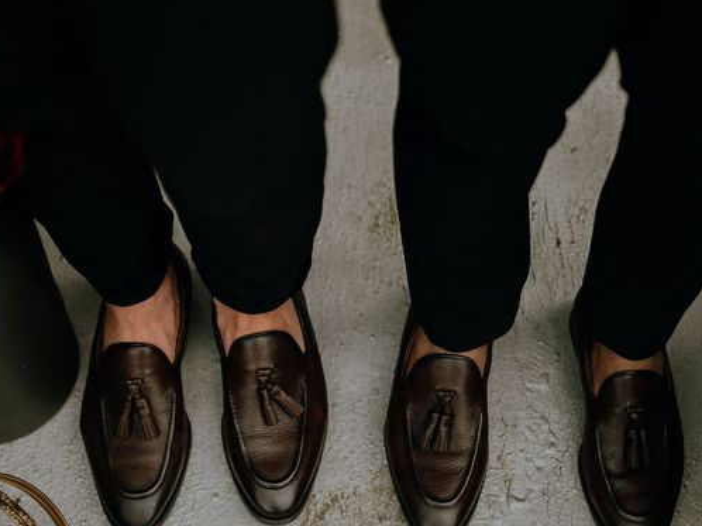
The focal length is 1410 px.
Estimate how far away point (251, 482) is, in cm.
141.1
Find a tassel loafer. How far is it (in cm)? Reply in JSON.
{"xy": [137, 422], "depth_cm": 142.1}
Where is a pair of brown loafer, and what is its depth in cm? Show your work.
Location: (604, 463)
Opposite edges: (384, 429), (682, 463)
Size in pixels = √((682 − 384)² + (463 − 429)²) = 300 px
True size ≈ 29.7 cm
Distance from the camera = focal length × true size / size in pixels = 1410 × 29.7 / 300 = 139.6 cm
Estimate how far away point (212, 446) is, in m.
1.476
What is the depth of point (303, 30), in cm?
100.9
